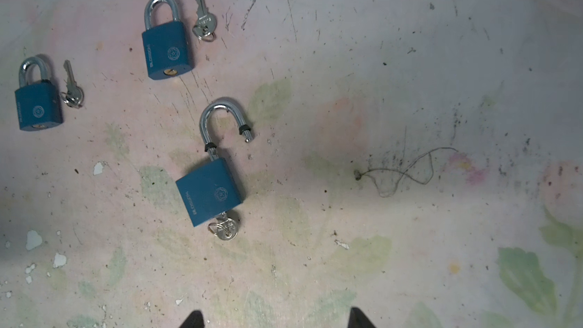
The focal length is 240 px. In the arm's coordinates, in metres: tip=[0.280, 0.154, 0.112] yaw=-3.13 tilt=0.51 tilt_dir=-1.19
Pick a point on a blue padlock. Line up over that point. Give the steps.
Blue padlock: pixel (165, 42)
Going straight down, the gripper lands at: (294, 253)
Offset right in the picture ≈ -0.103 m
Offset up in the picture ≈ 0.162 m
Picture right, in the arm's axes = (cos(yaw), sin(yaw)) = (cos(-3.13), sin(-3.13)) = (-1.000, -0.012)
Picture up, in the arm's axes = (-sin(yaw), cos(yaw)) = (0.012, -1.000)
Move = offset right × picture right + offset up × picture up = -0.103 × (-1.000, -0.012) + 0.162 × (0.012, -1.000) = (0.105, -0.161) m
Goal = tip + move = (0.280, 0.154) + (0.105, -0.161) = (0.385, -0.007) m
Length of the move = √(0.105² + (-0.161)²) = 0.192 m
Lined up to begin with (within 0.02 m)? 0.192 ≥ 0.02, so no
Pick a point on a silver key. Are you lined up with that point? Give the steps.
Silver key: pixel (204, 26)
Going straight down, the gripper lands at: (294, 253)
Offset right in the picture ≈ -0.074 m
Offset up in the picture ≈ 0.179 m
Picture right, in the arm's axes = (cos(yaw), sin(yaw)) = (cos(-3.13), sin(-3.13)) = (-1.000, -0.012)
Picture up, in the arm's axes = (-sin(yaw), cos(yaw)) = (0.012, -1.000)
Move = offset right × picture right + offset up × picture up = -0.074 × (-1.000, -0.012) + 0.179 × (0.012, -1.000) = (0.076, -0.178) m
Goal = tip + move = (0.280, 0.154) + (0.076, -0.178) = (0.356, -0.024) m
Length of the move = √(0.076² + (-0.178)²) = 0.194 m
Lined up (within 0.02 m)? 0.194 ≥ 0.02, so no
